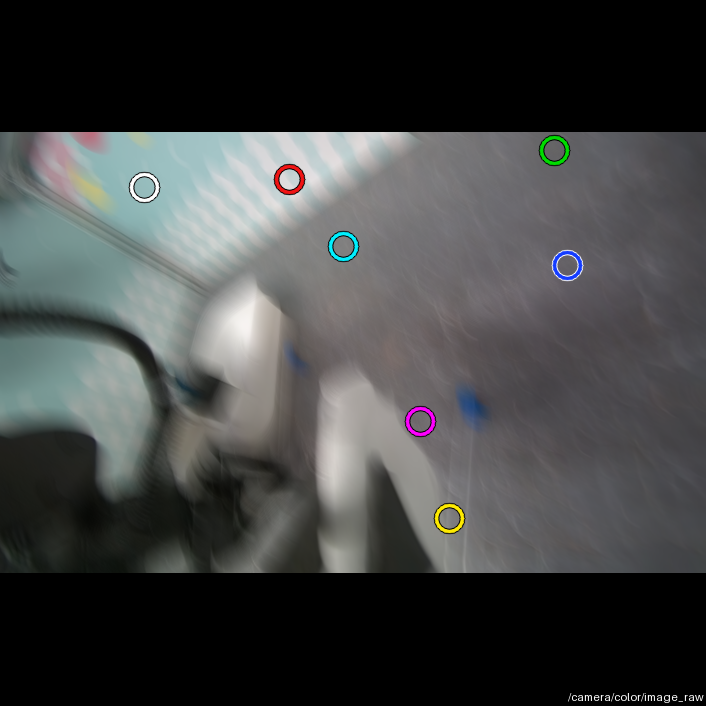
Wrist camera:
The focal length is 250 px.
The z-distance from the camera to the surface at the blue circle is twenty-two centimetres.
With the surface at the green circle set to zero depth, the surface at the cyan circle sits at fifteen centimetres.
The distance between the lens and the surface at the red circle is fifty-five centimetres.
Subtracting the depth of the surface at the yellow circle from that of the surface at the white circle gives forty centimetres.
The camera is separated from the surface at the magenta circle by twenty-four centimetres.
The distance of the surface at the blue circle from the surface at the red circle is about fifty-four centimetres.
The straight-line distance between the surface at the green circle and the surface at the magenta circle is thirty centimetres.
